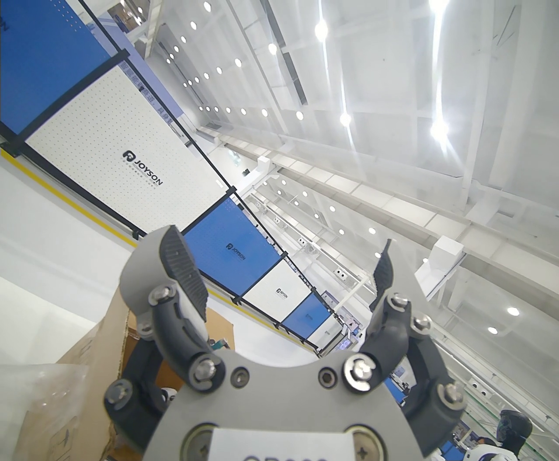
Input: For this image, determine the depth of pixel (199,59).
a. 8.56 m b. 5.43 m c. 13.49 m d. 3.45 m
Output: c
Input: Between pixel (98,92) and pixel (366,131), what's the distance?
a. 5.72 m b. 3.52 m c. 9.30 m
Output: c
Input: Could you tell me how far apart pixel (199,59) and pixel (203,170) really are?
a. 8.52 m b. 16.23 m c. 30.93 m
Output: b
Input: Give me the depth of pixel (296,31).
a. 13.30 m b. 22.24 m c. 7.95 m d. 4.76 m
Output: c
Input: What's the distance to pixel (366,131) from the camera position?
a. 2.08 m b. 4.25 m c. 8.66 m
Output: c
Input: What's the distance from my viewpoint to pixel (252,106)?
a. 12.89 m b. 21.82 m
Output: a
